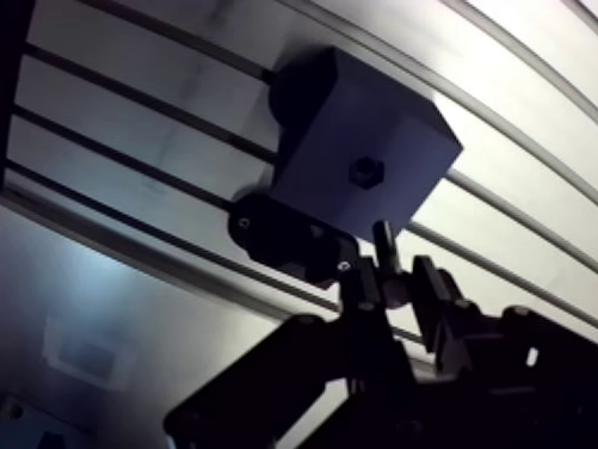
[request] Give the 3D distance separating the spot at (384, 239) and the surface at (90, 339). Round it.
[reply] around 0.34 metres
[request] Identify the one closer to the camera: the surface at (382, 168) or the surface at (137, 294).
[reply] the surface at (382, 168)
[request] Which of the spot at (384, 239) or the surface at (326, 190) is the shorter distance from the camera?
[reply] the spot at (384, 239)
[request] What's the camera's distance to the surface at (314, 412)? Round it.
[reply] around 0.46 metres
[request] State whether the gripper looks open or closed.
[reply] Nearly closed
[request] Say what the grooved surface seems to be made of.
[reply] Metal, possibly aluminium
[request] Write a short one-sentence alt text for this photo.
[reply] A dark robotic gripper reaches toward a bluish block with a hole in its face, set on a grooved, pale surface.
